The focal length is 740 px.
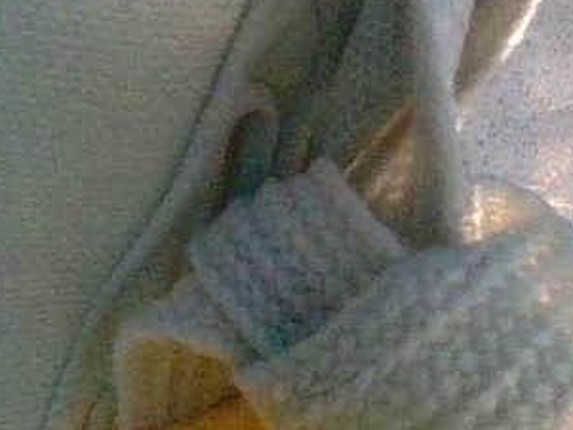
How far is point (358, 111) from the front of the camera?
71mm

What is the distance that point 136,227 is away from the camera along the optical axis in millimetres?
70

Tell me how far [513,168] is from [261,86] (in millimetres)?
255

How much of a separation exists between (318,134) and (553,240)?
2.4cm

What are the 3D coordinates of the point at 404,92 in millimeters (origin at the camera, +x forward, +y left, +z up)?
(69, -11, 12)

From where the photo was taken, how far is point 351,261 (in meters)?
0.06

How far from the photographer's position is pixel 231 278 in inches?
2.61

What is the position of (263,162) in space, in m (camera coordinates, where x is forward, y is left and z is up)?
(0.073, 0.002, 0.005)

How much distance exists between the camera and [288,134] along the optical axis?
73 millimetres

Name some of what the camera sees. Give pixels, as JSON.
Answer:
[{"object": "lace", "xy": [429, 349]}]

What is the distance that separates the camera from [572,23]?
0.33 m

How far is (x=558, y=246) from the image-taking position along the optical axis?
0.220 ft

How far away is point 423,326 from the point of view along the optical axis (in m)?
0.06
